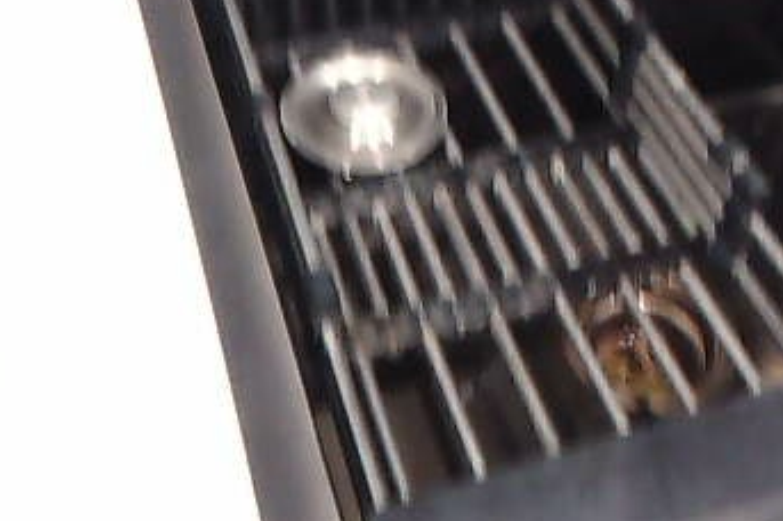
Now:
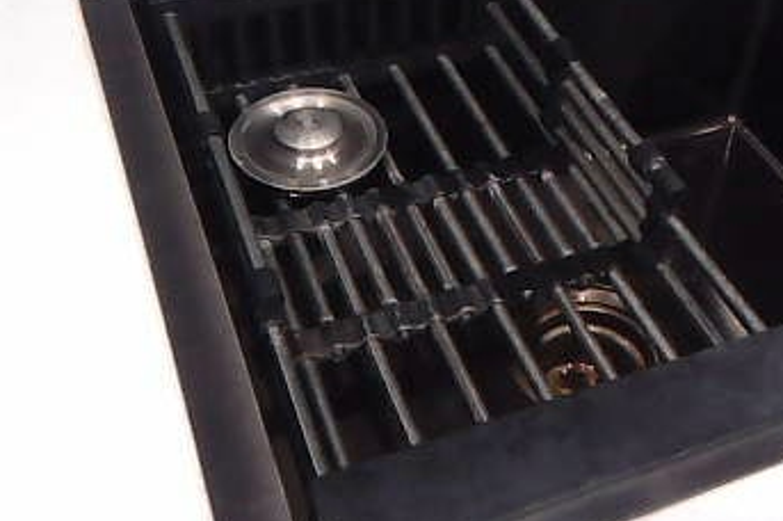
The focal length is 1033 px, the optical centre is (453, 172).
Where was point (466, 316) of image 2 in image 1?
[528, 315]
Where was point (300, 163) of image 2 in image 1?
[355, 143]
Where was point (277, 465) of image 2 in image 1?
[333, 490]
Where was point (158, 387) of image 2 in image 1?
[209, 396]
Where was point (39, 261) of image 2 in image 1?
[86, 250]
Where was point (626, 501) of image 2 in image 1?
out of view
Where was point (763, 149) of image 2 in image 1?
out of view
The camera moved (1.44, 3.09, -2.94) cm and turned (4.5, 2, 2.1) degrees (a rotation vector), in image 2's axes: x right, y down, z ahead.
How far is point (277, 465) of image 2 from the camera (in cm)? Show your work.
Match in image 1: (333, 490)
Lens distortion: small
Corrected for the turn = (333, 490) rotated by (-4.5, -2, -2.1) degrees = (306, 588)
Shift in y = 588 − 465 = 123 px
Pixels from centre = 588 − 172 = 416 px
Depth = (focal length × move down − pixels from centre × move ahead) ÷ shift = (1033 × 3.09 − 416 × (-2.94)) ÷ 123 = (3191.97 − (-1223.04)) ÷ 123 = 4415.01 ÷ 123 = 35.9 cm
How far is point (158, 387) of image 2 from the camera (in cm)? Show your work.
Match in image 1: (209, 396)
Lens distortion: small
Corrected for the turn = (209, 396) rotated by (-4.5, -2, -2.1) degrees = (175, 495)
Shift in y = 495 − 387 = 108 px
Pixels from centre = 495 − 172 = 323 px
Depth = (focal length × move down − pixels from centre × move ahead) ÷ shift = (1033 × 3.09 − 323 × (-2.94)) ÷ 108 = (3191.97 − (-949.62)) ÷ 108 = 4141.59 ÷ 108 = 38.3 cm
